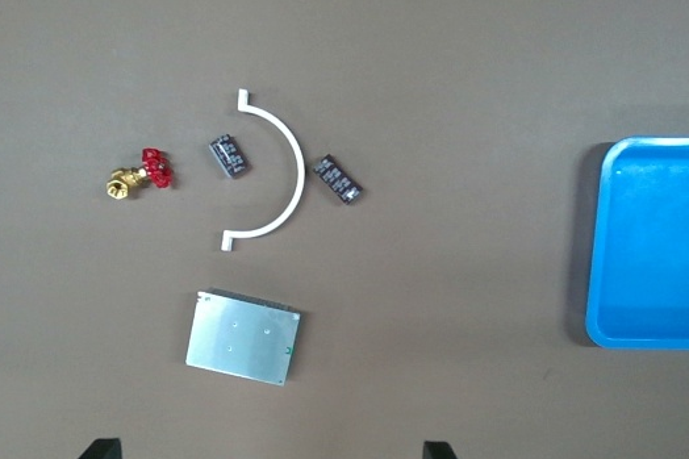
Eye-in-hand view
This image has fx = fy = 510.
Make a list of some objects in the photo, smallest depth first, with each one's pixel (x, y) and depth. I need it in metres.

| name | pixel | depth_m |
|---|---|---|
| white curved handle | [243, 105] | 0.618 |
| black terminal block | [225, 150] | 0.623 |
| brass valve | [121, 182] | 0.624 |
| black terminal block | [346, 188] | 0.626 |
| silver metal box | [232, 333] | 0.646 |

